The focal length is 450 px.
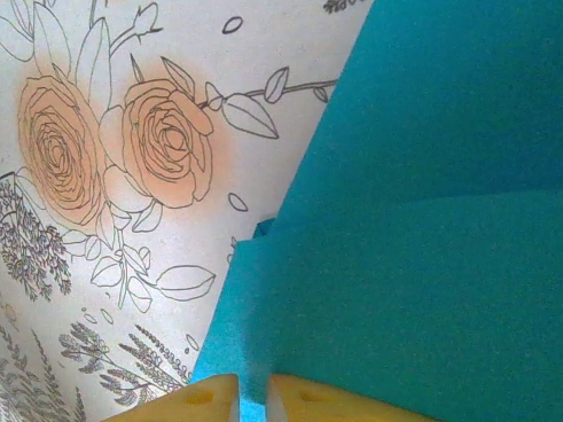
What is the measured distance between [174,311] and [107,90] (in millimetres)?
52

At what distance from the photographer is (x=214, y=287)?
93 millimetres

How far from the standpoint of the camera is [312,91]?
0.067 metres

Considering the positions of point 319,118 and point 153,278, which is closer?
point 319,118

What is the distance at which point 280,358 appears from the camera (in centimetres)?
8.5

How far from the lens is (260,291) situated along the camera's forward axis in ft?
0.273

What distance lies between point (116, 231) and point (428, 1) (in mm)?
84

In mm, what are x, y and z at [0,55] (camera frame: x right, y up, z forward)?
(-74, 41, 114)

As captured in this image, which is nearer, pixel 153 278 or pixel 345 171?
pixel 345 171

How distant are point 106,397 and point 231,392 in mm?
82

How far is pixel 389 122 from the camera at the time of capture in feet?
0.201

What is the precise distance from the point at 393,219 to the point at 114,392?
11.3cm

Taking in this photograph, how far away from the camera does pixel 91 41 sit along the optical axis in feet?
0.302

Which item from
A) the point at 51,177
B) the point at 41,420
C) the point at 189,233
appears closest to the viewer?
the point at 189,233

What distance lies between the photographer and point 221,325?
91 mm

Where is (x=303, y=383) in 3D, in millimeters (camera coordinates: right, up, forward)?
(4, -32, 82)

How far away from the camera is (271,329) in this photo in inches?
3.31

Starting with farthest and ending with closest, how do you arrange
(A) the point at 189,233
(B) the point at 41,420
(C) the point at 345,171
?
(B) the point at 41,420, (A) the point at 189,233, (C) the point at 345,171

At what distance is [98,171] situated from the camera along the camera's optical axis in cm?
10.5

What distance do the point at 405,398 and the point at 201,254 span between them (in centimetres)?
4.7

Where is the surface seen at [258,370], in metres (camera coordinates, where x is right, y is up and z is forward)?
(-0.005, -0.032, 0.089)

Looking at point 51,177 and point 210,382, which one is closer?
point 210,382

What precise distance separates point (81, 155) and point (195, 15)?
0.050 meters
